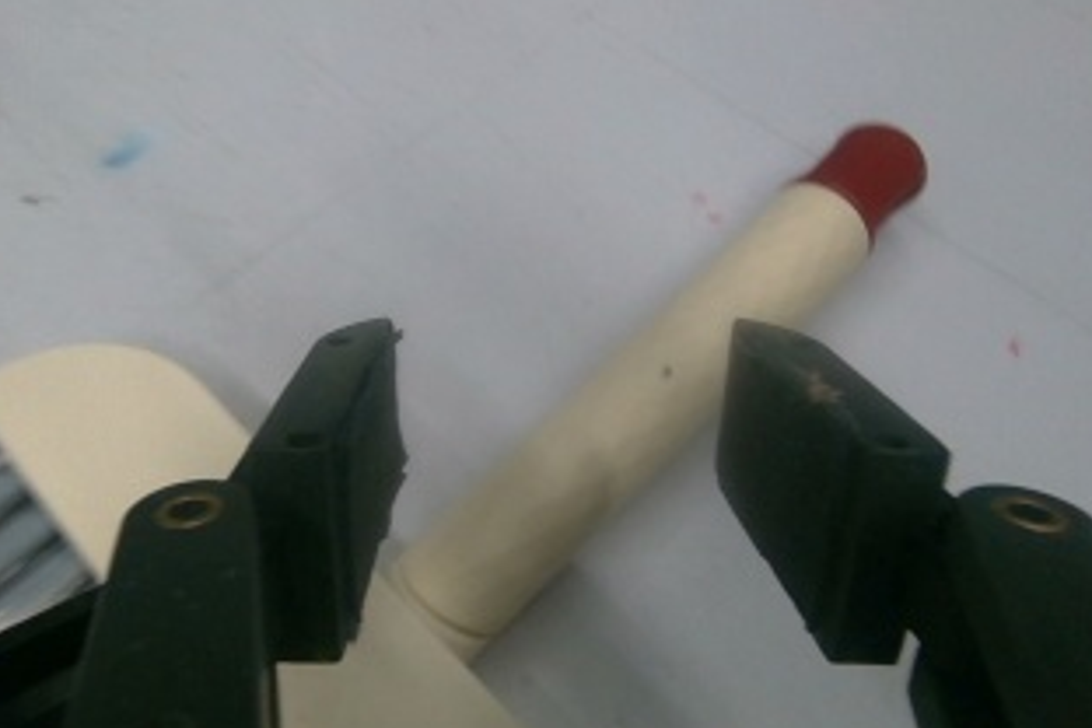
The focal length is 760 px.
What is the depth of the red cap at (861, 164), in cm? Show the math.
Real span ≈ 2.1 cm
Endpoints: (838, 141), (902, 206)
Apparent span = √((902 - 838)² + (206 - 141)²) = 91 px
Depth = focal length · real span / apparent span = 760 · 2.1 / 91 = 17.5 cm
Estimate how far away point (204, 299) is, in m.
0.163
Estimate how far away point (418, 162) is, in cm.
18.3
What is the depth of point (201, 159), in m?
0.181
